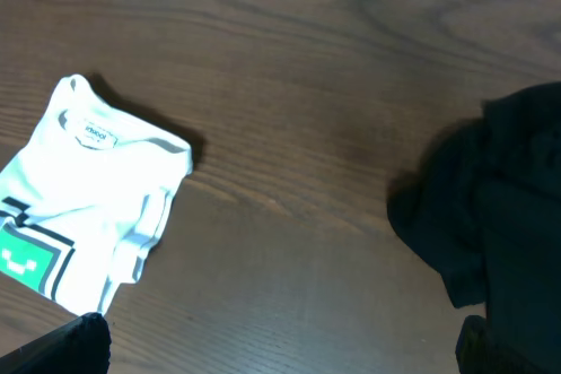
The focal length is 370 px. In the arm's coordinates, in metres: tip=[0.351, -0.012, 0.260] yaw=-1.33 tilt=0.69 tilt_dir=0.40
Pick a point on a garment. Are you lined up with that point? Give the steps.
Garment: at (515, 216)
Where the gripper would land if it went straight down: (312, 298)
Gap right in the picture ≈ 0.187 m
Gap up in the picture ≈ 0.075 m
Picture right, in the arm's axes = (cos(yaw), sin(yaw)) = (cos(-1.33), sin(-1.33)) = (0.238, -0.971)
Picture up, in the arm's axes = (-sin(yaw), cos(yaw)) = (0.971, 0.238)
Move = gap right × picture right + gap up × picture up = 0.187 × (0.238, -0.971) + 0.075 × (0.971, 0.238) = (0.117, -0.164) m
Target = tip + move = (0.351, -0.012) + (0.117, -0.164) = (0.468, -0.176) m
Length of the move = √(0.117² + (-0.164)²) = 0.201 m
Lined up (within 0.02 m)? 0.201 ≥ 0.02, so no
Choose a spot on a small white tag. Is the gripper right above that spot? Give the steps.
Small white tag: at (96, 139)
Where the gripper would land if it went straight down: (312, 298)
Gap right in the picture ≈ -0.217 m
Gap up in the picture ≈ 0.157 m
Picture right, in the arm's axes = (cos(yaw), sin(yaw)) = (cos(-1.33), sin(-1.33)) = (0.238, -0.971)
Picture up, in the arm's axes = (-sin(yaw), cos(yaw)) = (0.971, 0.238)
Move = gap right × picture right + gap up × picture up = -0.217 × (0.238, -0.971) + 0.157 × (0.971, 0.238) = (0.101, 0.248) m
Target = tip + move = (0.351, -0.012) + (0.101, 0.248) = (0.452, 0.236) m
Length of the move = √(0.101² + 0.248²) = 0.268 m
Lined up (within 0.02 m)? 0.268 ≥ 0.02, so no
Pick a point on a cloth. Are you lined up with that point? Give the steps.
Cloth: at (63, 222)
Where the gripper would land if it went straight down: (312, 298)
Gap right in the picture ≈ -0.246 m
Gap up in the picture ≈ 0.073 m
Picture right, in the arm's axes = (cos(yaw), sin(yaw)) = (cos(-1.33), sin(-1.33)) = (0.238, -0.971)
Picture up, in the arm's axes = (-sin(yaw), cos(yaw)) = (0.971, 0.238)
Move = gap right × picture right + gap up × picture up = -0.246 × (0.238, -0.971) + 0.073 × (0.971, 0.238) = (0.012, 0.256) m
Target = tip + move = (0.351, -0.012) + (0.012, 0.256) = (0.363, 0.244) m
Length of the move = √(0.012² + 0.256²) = 0.256 m
Lined up (within 0.02 m)? 0.256 ≥ 0.02, so no
